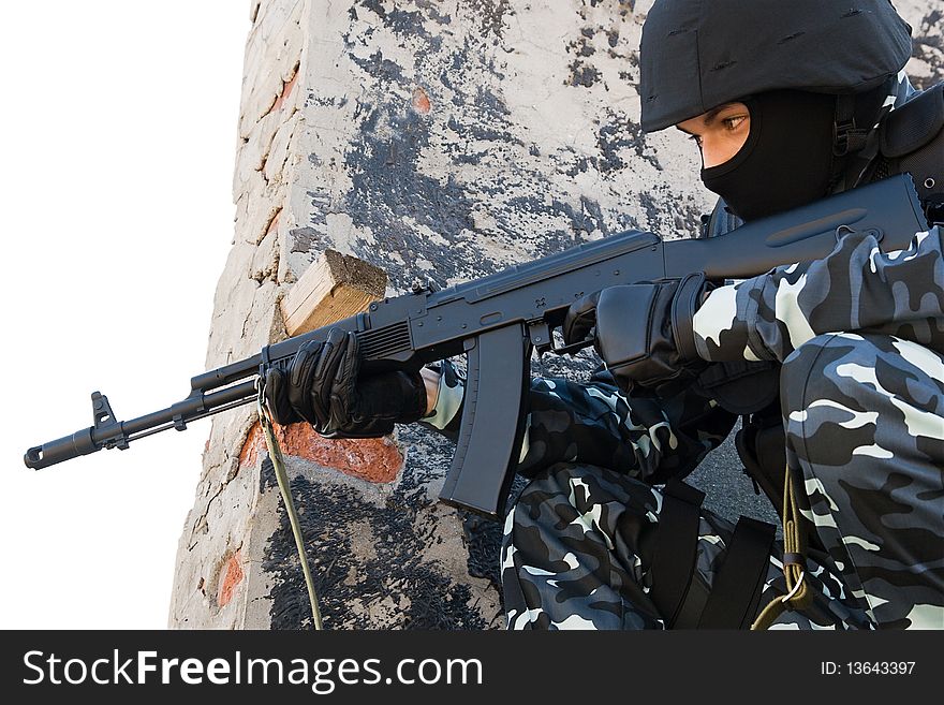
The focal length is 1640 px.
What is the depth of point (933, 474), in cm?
126.9
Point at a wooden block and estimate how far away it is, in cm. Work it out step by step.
Pixel: (332, 292)
Opposite edges: (282, 318), (379, 267)
Size in pixels = √((379 - 282)² + (318 - 267)²) = 110 px
Actual size ≈ 10.9 cm
Distance = focal length × actual size / size in pixels = 1640 × 10.9 / 110 = 162.5 cm
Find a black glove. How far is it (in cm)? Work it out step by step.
Pixel: (342, 391)
Opposite edges: (265, 380), (424, 404)
Size in pixels = √((424 - 265)² + (404 - 380)²) = 161 px
Actual size ≈ 15.7 cm
Distance = focal length × actual size / size in pixels = 1640 × 15.7 / 161 = 159.9 cm
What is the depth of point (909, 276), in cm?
133.6
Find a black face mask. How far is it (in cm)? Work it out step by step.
Pixel: (779, 156)
Opposite edges: (734, 213), (827, 94)
Size in pixels = √((827 - 734)² + (213 - 94)²) = 151 px
Actual size ≈ 14.1 cm
Distance = focal length × actual size / size in pixels = 1640 × 14.1 / 151 = 153.1 cm
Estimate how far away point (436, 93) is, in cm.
199.6
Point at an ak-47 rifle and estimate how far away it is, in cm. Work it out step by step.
Pixel: (514, 329)
Opposite edges: (31, 465), (919, 207)
Size in pixels = √((919 - 31)² + (465 - 207)²) = 925 px
Actual size ≈ 90.3 cm
Distance = focal length × actual size / size in pixels = 1640 × 90.3 / 925 = 160.1 cm
